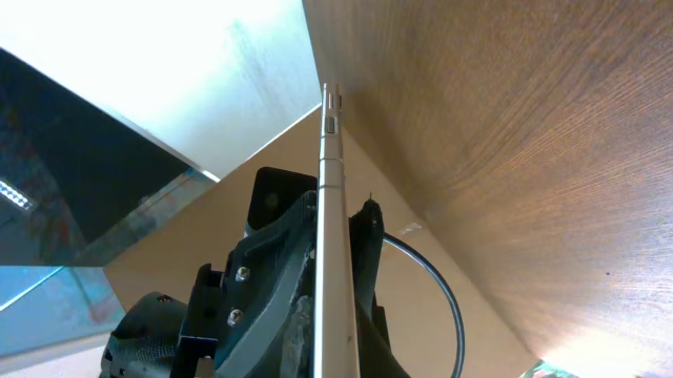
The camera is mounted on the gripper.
Looking at this photo, what's the depth of pixel 35,219?
A. 16.8 centimetres
B. 34.3 centimetres
C. 8.2 centimetres
D. 70.1 centimetres
D. 70.1 centimetres
How far away does pixel 430,331 sit from the point where this was shot?
A. 169.7 centimetres
B. 117.2 centimetres
C. 245.6 centimetres
D. 81.0 centimetres
D. 81.0 centimetres
What's the distance to pixel 490,159 from the camera position?
A. 39.7 centimetres
B. 60.2 centimetres
C. 91.3 centimetres
A. 39.7 centimetres
